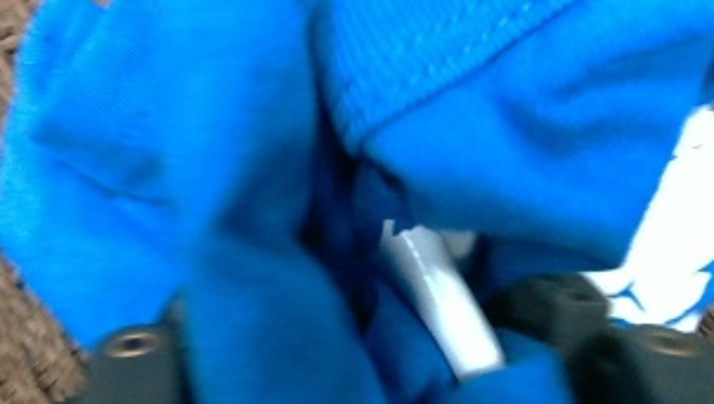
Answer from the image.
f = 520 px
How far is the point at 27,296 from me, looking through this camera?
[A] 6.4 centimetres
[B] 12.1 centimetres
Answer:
B
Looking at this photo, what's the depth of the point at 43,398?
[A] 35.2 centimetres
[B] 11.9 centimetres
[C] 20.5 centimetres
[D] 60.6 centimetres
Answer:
B
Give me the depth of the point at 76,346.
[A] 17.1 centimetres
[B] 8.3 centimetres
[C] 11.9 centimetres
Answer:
C
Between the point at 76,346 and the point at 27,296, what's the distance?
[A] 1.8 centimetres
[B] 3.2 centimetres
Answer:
A
